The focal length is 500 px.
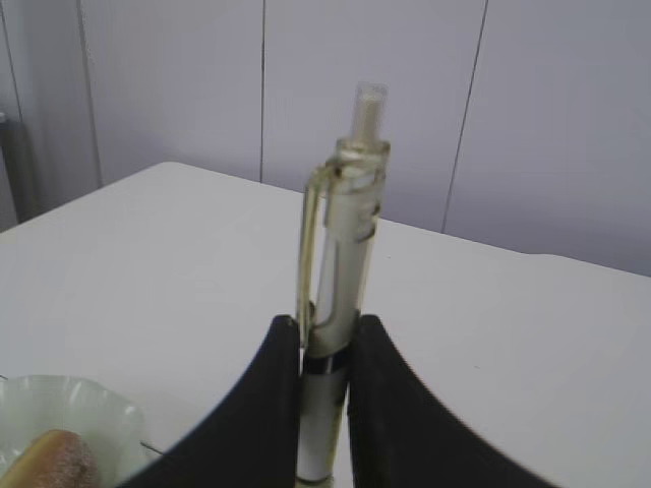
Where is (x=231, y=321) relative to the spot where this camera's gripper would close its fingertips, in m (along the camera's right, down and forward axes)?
(-0.122, 0.099, 0.520)

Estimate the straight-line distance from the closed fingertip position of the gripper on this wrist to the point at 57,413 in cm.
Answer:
44.1

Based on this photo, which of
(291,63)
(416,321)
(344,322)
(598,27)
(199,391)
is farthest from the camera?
(291,63)

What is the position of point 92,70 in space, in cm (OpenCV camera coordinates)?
(-55.7, -36.4, 119.0)

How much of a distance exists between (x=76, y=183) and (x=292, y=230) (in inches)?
31.73

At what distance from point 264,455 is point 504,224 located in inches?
38.84

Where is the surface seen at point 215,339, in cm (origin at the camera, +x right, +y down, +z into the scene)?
(-13.7, 14.0, 60.9)

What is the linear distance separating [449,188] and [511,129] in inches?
6.30

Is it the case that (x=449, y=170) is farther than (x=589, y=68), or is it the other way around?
(x=449, y=170)

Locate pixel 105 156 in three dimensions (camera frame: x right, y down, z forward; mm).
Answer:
(-571, -176, 1290)

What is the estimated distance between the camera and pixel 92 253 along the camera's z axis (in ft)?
2.503

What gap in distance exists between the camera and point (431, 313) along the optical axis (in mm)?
690

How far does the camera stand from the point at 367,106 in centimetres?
9.8

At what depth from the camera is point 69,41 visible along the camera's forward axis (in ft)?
3.860

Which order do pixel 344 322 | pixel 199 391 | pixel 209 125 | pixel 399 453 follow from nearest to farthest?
pixel 399 453, pixel 344 322, pixel 199 391, pixel 209 125

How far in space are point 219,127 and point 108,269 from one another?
494 millimetres

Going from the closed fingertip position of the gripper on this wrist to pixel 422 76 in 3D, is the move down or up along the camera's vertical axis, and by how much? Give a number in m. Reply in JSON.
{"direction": "up", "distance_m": 0.298}

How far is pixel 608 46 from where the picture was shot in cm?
81.0

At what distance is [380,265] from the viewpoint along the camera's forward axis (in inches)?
31.28

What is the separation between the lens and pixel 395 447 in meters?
0.068

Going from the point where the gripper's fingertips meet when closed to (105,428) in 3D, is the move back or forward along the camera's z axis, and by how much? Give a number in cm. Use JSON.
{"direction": "forward", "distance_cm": 32.4}

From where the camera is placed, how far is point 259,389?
3.33 inches

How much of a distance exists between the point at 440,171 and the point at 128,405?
2.363ft

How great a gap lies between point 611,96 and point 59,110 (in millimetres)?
1244

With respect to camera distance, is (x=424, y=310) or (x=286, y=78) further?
(x=286, y=78)

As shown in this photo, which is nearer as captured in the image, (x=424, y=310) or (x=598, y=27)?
(x=424, y=310)

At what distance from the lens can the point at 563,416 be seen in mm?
538
